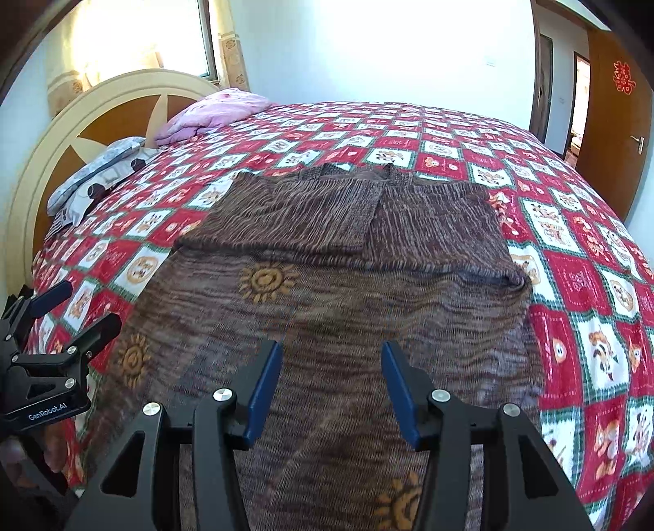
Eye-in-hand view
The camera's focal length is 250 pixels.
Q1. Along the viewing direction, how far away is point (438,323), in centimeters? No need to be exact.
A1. 17 cm.

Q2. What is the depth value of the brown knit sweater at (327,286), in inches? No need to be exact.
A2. 8 in.

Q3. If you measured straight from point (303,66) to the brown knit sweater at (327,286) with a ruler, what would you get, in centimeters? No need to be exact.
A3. 226 cm.

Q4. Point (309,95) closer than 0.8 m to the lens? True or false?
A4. False.

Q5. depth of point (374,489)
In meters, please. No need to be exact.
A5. 0.11 m.

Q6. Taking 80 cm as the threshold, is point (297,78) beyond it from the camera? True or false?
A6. True.

